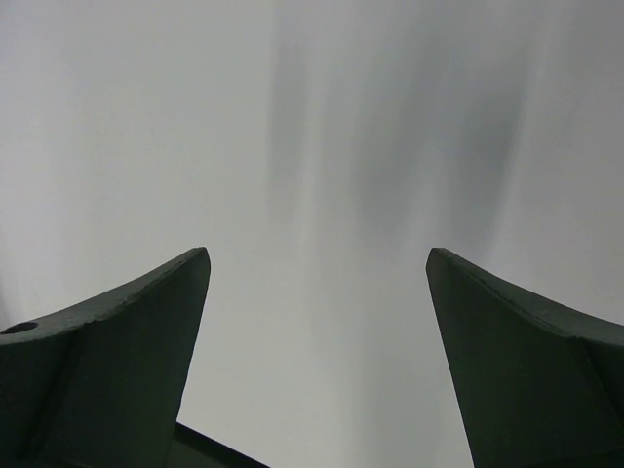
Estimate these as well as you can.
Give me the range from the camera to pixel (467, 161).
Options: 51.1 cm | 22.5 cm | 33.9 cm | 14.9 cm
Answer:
22.5 cm
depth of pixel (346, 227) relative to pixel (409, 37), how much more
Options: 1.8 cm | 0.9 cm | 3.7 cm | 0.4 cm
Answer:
3.7 cm
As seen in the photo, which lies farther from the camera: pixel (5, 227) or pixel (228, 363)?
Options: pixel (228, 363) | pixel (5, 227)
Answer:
pixel (5, 227)
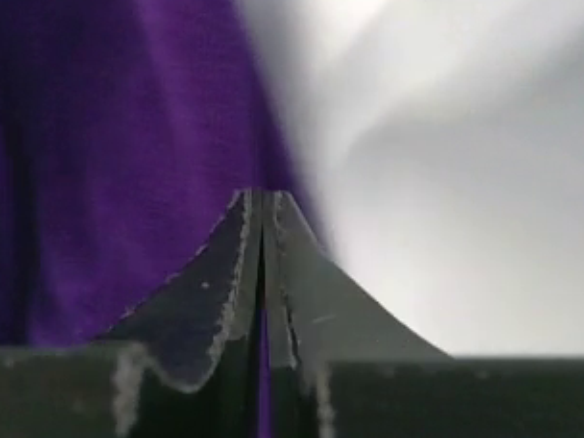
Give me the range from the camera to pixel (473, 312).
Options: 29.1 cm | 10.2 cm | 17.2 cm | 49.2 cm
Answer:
17.2 cm
